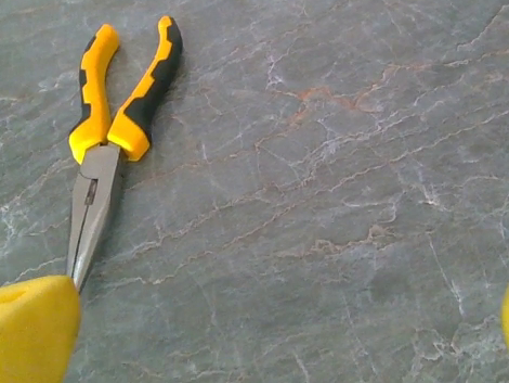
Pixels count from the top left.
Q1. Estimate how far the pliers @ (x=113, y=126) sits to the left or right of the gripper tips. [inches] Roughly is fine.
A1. 3 inches to the left

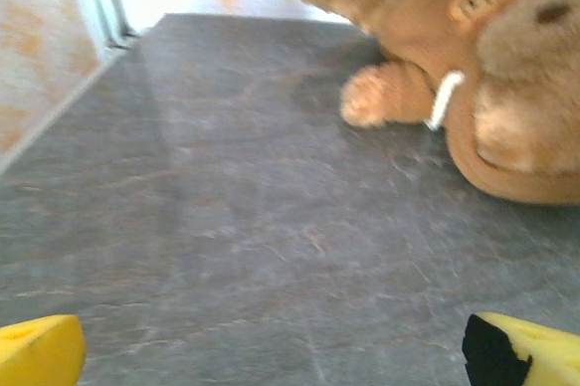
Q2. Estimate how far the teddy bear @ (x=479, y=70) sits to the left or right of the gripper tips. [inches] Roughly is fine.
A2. 5 inches to the right

